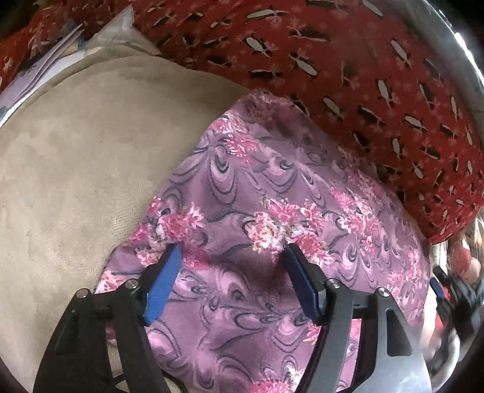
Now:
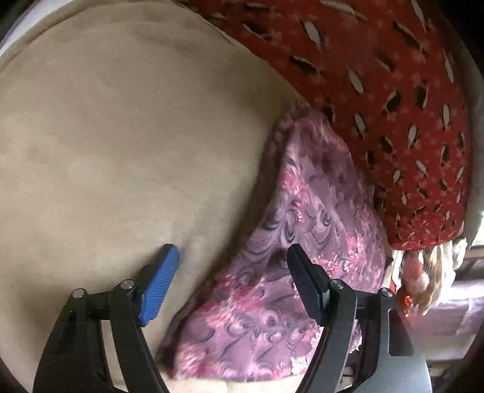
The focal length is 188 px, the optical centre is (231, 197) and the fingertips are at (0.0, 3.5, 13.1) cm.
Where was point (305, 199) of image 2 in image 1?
[252, 148]
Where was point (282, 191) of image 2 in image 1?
[207, 130]
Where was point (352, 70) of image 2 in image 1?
[298, 58]
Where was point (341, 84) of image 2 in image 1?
[296, 76]
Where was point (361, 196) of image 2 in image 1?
[348, 161]
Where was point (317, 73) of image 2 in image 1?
[274, 76]
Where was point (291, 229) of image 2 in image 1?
[222, 160]
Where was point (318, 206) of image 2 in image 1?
[270, 154]
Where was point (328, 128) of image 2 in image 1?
[272, 97]
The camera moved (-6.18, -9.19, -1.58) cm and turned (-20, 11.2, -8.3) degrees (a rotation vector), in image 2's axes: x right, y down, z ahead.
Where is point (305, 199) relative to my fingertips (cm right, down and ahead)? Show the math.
Match in image 1: (252, 148)
Lens distortion: small
With the camera's turn undone = (252, 148) rotated by (20, -11.2, 8.3) degrees = (229, 70)
Disparity in y = 70 - 199 = -129 px
Pixels from centre = 70 - 197 = -127 px
Depth = (focal length * move down - pixels from centre * move ahead) / disparity = (188 * (-9.19) - (-127) * (-1.58)) / (-129) = (-1727.72 - 200.66) / (-129) = -1928.38 / (-129) = 14.9 cm
Right of the camera ~ 6.3 cm
Down from the camera ~ 0.2 cm
From the fingertips = (right, down, depth) - fingertips = (6.3, 0.2, 14.9) - (0.0, 3.5, 13.1) = (6.3, -3.3, 1.8) cm
Would the fingertips close on that exact spot? no
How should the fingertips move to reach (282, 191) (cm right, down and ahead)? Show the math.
Match in image 1: (207, 130)
Lens distortion: small
With the camera's turn undone = (207, 130) rotated by (20, -11.2, 8.3) degrees = (176, 28)
Disparity in y = 28 - 191 = -163 px
Pixels from centre = 28 - 197 = -169 px
Depth = (focal length * move down - pixels from centre * move ahead) / disparity = (188 * (-9.19) - (-169) * (-1.58)) / (-163) = (-1727.72 - 267.02) / (-163) = -1994.74 / (-163) = 12.2 cm
Right of the camera ~ 3.5 cm
Down from the camera ~ -0.4 cm
From the fingertips = (right, down, depth) - fingertips = (3.5, -0.4, 12.2) - (0.0, 3.5, 13.1) = (3.5, -3.9, -0.9) cm
Would the fingertips close on that exact spot? no
